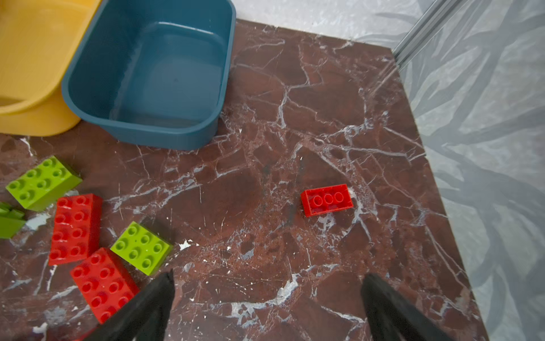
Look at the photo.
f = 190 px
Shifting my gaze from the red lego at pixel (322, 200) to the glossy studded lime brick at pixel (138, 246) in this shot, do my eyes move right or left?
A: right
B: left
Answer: B
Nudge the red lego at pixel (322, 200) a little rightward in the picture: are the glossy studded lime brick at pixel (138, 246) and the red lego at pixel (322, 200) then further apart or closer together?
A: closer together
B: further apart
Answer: B
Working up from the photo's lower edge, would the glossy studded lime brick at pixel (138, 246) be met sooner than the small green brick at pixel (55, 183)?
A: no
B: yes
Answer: B
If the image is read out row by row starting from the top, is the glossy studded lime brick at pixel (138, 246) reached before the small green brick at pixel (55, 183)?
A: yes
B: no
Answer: B
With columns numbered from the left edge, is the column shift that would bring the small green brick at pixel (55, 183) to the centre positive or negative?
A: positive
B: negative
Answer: A
